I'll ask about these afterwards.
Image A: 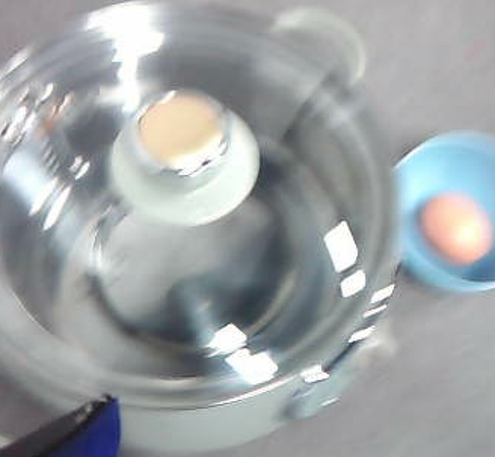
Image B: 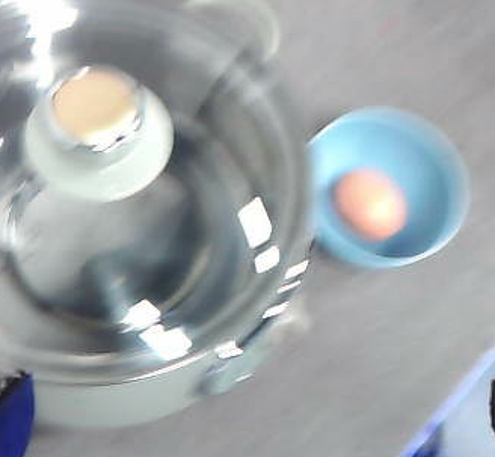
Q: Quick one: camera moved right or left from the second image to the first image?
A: left
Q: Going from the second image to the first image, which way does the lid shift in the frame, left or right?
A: right
